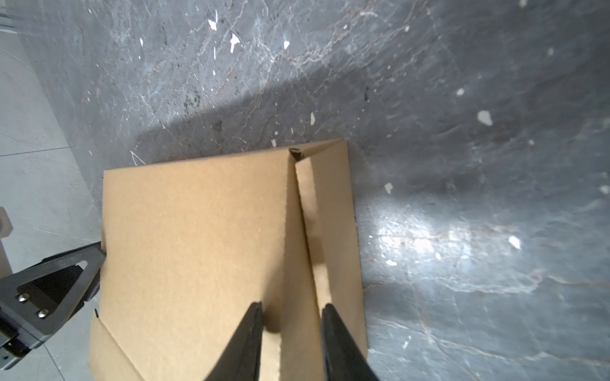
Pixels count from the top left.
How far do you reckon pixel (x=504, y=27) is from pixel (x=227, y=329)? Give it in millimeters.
174

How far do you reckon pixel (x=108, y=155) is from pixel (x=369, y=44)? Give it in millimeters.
440

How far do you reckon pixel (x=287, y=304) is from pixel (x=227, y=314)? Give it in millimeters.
40

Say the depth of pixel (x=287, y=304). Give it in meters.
0.092

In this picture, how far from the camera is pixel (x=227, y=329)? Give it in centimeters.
11.2

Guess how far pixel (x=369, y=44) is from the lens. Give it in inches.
4.2

